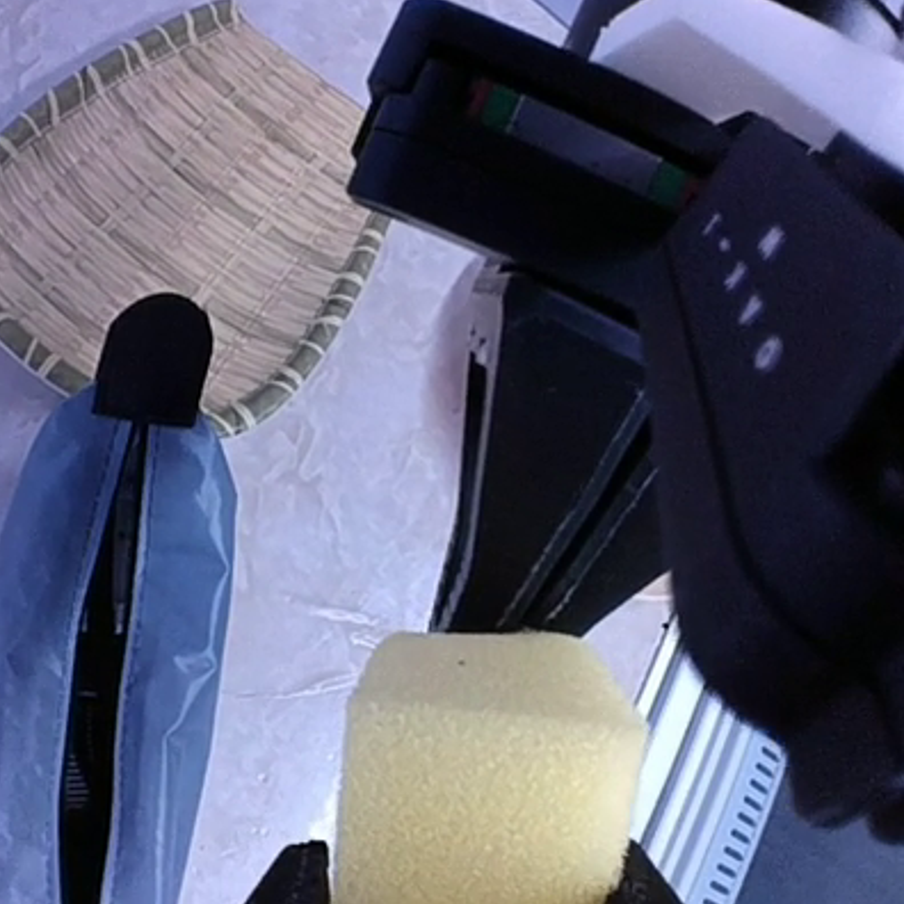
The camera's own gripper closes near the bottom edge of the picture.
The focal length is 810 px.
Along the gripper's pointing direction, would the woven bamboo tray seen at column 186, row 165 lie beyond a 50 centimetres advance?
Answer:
nope
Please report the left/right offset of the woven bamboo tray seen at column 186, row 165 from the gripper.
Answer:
12.0 centimetres to the left
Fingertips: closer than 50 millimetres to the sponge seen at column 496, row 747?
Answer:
yep
